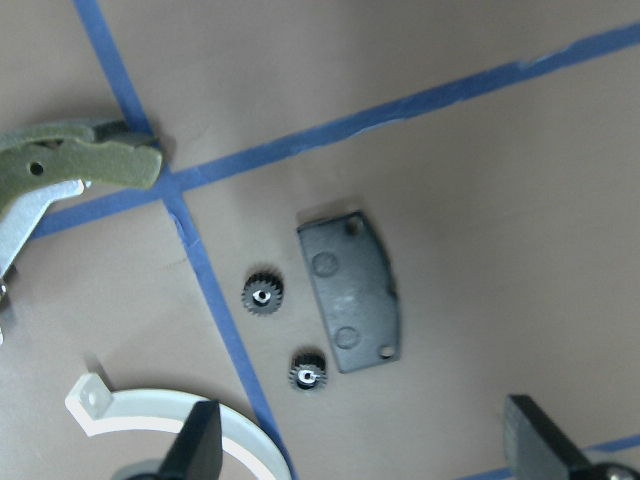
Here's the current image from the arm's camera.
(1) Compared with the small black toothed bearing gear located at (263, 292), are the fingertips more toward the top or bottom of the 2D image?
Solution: Bottom.
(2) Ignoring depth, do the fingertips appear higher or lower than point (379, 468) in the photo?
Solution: Higher.
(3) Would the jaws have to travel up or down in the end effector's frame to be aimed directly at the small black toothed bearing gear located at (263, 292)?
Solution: Up.
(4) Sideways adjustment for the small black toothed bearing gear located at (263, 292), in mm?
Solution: 45 millimetres to the left.
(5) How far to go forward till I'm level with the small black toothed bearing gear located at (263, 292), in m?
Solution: 0.089 metres.
